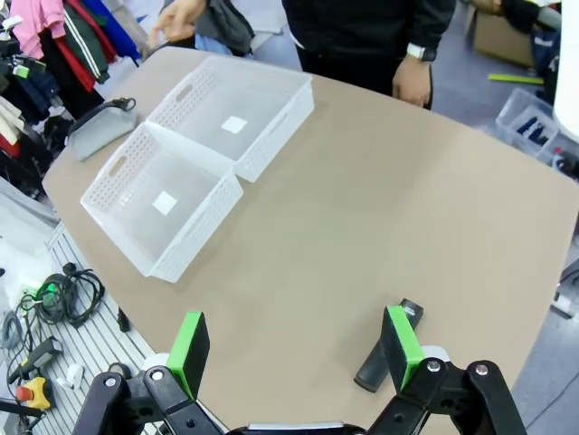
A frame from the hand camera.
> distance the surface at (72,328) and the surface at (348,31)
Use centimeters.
It comes to 96.7 centimeters.
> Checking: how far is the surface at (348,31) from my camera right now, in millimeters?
594 millimeters from the camera.
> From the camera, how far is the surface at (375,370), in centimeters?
Depth: 35.8 centimeters.
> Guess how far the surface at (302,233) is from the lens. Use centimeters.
It's 49.1 centimeters away.
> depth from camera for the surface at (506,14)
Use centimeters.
Maybe 136.6 centimeters.
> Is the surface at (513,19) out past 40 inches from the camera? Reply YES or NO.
YES.
